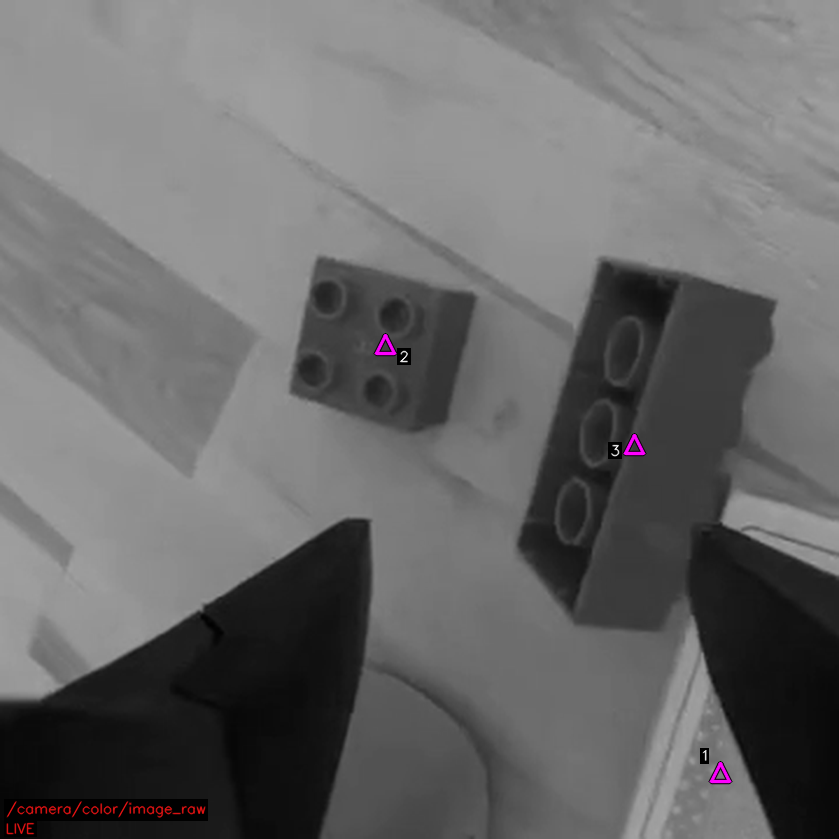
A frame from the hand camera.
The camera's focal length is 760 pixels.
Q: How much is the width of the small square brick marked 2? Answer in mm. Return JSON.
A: {"result_mm": 35}
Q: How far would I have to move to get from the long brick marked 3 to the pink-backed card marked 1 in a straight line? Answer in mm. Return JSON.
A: {"result_mm": 71}
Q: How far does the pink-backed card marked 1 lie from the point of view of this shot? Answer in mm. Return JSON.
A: {"result_mm": 148}
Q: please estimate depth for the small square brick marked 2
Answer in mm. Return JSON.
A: {"result_mm": 161}
